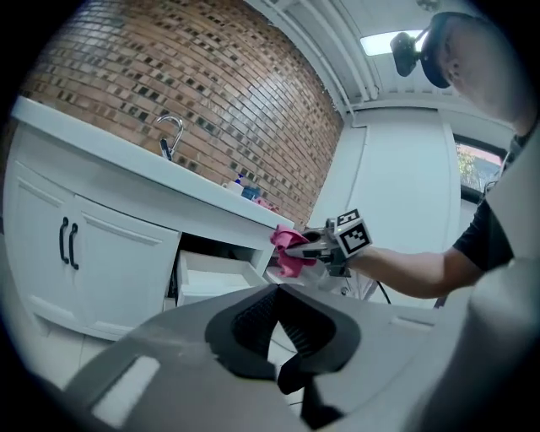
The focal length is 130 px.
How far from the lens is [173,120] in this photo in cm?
47.3

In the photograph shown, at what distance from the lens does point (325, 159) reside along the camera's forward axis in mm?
1354

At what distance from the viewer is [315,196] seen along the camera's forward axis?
1400 mm

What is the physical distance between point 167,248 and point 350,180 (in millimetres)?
1552

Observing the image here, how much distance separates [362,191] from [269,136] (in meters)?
1.02

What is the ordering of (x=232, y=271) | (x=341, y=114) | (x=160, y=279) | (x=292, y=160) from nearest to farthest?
(x=160, y=279), (x=232, y=271), (x=292, y=160), (x=341, y=114)

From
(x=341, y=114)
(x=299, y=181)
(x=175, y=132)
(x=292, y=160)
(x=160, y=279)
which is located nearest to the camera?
(x=160, y=279)

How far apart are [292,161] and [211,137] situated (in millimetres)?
681

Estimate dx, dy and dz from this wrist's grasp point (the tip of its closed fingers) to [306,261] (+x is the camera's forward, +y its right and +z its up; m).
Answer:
(0.185, 0.075, -0.054)

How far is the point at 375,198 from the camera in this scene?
3.353ft

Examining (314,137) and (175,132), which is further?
(314,137)

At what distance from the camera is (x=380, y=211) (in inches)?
37.92

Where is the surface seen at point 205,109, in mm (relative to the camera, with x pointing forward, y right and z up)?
(557, -389, 630)

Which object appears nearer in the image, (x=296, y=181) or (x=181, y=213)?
(x=181, y=213)

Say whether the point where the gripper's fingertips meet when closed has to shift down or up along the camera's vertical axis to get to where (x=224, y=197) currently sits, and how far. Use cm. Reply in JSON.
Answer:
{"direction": "up", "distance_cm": 10.1}

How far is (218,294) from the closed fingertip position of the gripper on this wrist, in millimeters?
116

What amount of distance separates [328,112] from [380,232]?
1.46 metres

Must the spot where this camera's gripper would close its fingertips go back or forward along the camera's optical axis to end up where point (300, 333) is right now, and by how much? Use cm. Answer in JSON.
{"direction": "back", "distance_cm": 4.1}

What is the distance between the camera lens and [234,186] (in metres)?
0.61

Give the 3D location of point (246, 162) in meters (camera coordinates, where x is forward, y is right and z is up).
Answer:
(0.817, -0.175, 0.374)

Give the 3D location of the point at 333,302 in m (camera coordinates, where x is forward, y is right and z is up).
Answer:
(0.067, 0.039, -0.054)

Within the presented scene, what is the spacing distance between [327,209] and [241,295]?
138.2cm

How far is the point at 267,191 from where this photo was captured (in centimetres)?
98.6

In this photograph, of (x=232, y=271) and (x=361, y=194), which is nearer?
(x=232, y=271)

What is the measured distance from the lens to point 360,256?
9.29 inches

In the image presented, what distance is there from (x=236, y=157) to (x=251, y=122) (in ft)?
0.89

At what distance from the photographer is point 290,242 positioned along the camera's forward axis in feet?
0.94
